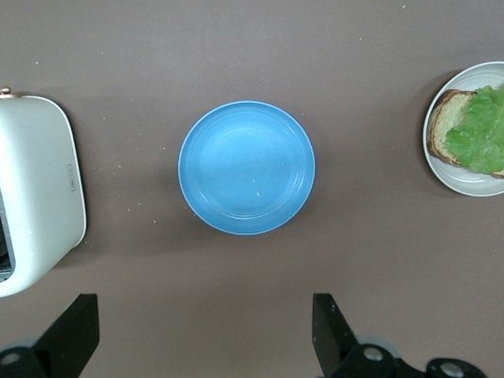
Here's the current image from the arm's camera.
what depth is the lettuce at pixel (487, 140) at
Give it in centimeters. Maybe 51.6 cm.
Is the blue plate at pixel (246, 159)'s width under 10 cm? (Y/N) N
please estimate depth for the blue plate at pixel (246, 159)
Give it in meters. Estimated at 0.538 m.
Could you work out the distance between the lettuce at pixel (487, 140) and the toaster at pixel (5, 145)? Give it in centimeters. They're about 62.0 cm apart.
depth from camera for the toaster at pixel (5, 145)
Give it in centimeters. About 37.6 cm from the camera.
